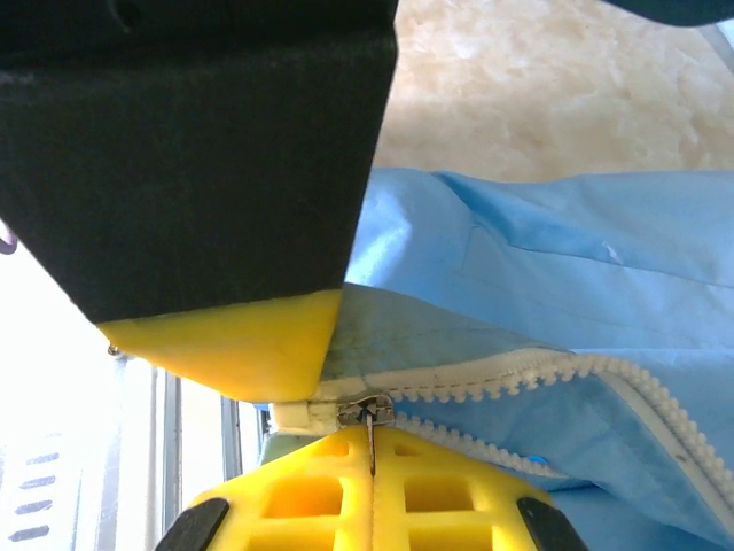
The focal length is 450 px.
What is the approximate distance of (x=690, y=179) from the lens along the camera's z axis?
0.259 meters

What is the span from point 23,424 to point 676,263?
356mm

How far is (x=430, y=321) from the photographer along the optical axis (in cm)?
9.9

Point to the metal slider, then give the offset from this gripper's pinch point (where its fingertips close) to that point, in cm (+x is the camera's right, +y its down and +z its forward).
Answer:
(373, 409), offset (0.1, -0.8, 0.2)

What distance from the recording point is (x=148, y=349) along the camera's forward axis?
2.67 inches

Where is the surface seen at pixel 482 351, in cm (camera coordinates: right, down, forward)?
(2.5, 1.5, 9.7)

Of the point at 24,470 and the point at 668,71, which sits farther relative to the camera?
the point at 668,71

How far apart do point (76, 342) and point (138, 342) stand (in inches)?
9.09

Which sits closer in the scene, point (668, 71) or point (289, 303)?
point (289, 303)

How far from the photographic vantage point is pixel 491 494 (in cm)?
6.5

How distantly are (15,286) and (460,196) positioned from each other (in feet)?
0.904

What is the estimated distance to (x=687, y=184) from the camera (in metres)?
0.258

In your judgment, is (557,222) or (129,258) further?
(557,222)

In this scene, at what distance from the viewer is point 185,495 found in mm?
213

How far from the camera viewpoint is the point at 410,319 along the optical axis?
0.098 meters

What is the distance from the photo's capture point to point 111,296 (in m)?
0.062

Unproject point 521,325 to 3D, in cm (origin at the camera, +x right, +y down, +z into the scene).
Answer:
(7.7, 2.3, 22.6)

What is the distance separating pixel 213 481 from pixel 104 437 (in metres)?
0.064
